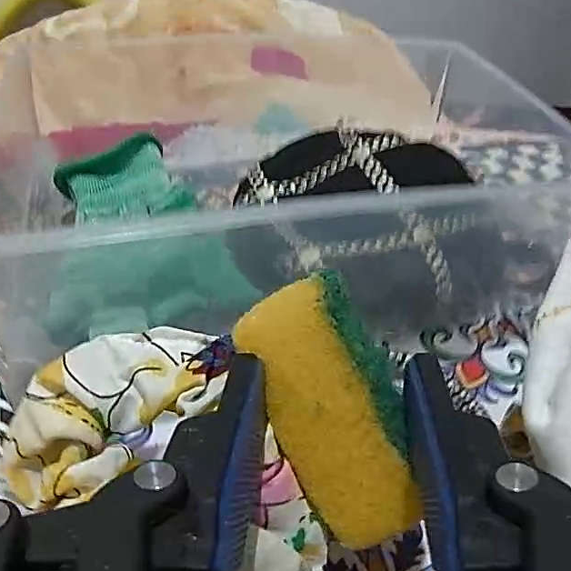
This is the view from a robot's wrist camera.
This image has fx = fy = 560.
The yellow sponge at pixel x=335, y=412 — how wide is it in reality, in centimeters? 2.8 centimeters.
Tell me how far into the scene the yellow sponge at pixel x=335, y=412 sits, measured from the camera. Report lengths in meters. 0.115 meters.
